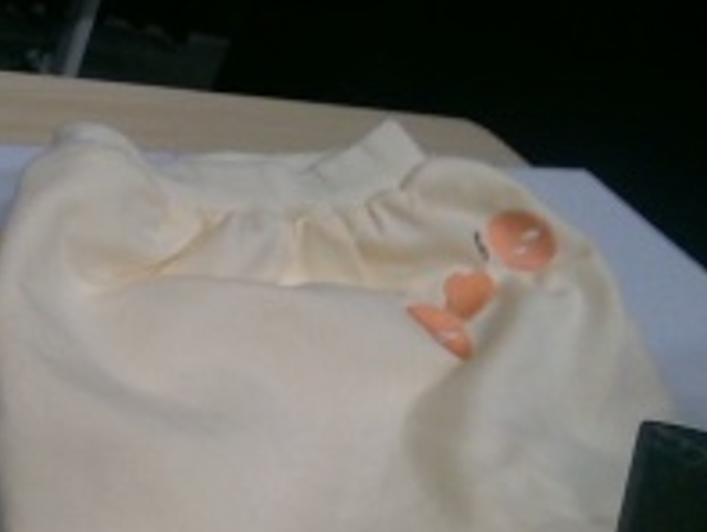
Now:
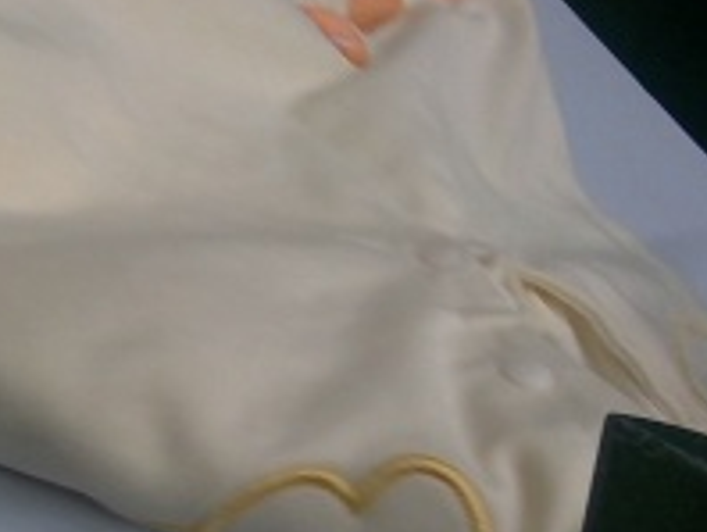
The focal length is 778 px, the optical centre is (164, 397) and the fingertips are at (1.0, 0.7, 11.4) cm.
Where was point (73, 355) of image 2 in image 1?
out of view
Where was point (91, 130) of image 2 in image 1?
[266, 494]
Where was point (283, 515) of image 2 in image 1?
out of view
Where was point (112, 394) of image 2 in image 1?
out of view
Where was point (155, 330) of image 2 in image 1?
out of view
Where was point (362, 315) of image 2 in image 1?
out of view
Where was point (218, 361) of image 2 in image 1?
out of view
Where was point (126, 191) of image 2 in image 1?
out of view
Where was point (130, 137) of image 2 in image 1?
[293, 488]
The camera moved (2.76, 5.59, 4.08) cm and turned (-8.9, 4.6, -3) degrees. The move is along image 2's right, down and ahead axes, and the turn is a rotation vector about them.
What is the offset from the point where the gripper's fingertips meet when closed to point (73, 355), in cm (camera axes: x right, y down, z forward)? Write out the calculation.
Same point in image 1: out of view, so can't triangulate
Estimated depth: about 11.9 cm
Right of the camera = (x - centre x) * depth / focal length = (73 - 164) * 11.9 / 778 = -1.4 cm
Down from the camera = (y - centre y) * depth / focal length = (355 - 397) * 11.9 / 778 = -0.6 cm
Offset = (right, down, depth) - fingertips = (-1.4, -0.6, 11.9) - (1.0, 0.7, 11.4) = (-2.4, -1.3, 0.5) cm
Would closing now pinch that exact spot? maybe
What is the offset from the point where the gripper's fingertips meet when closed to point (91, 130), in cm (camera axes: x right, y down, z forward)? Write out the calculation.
Same point in image 1: (266, 494)
Lens distortion: small
Corrected for the turn = (266, 494) rotated by (8.9, -4.6, 3) degrees = (200, 376)
Disparity in y = 376 - 130 = 246 px
Pixels from centre = 376 - 397 = -21 px
Depth = (focal length * move down - pixels from centre * move ahead) / disparity = (778 * 5.59 - (-21) * 4.08) / 246 = (4349.02 - (-85.68)) / 246 = 4434.7 / 246 = 18.0 cm
Right of the camera = (x - centre x) * depth / focal length = (91 - 164) * 18.0 / 778 = -1.7 cm
Down from the camera = (y - centre y) * depth / focal length = (130 - 397) * 18.0 / 778 = -6.2 cm
Offset = (right, down, depth) - fingertips = (-1.7, -6.2, 18.0) - (1.0, 0.7, 11.4) = (-2.7, -6.9, 6.6) cm
Would closing now pinch that exact spot? no
